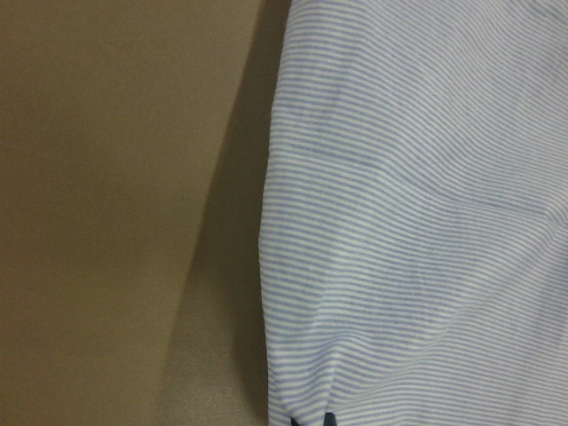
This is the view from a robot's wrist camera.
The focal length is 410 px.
Tell me which of the point at column 75, row 96 and the point at column 259, row 344 sits nearer to the lens.
a. the point at column 259, row 344
b. the point at column 75, row 96
Answer: b. the point at column 75, row 96
